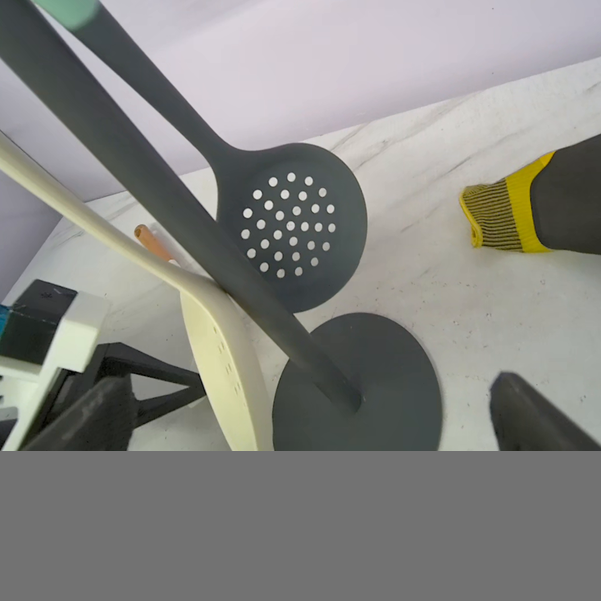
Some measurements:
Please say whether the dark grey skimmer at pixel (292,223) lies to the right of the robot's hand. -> no
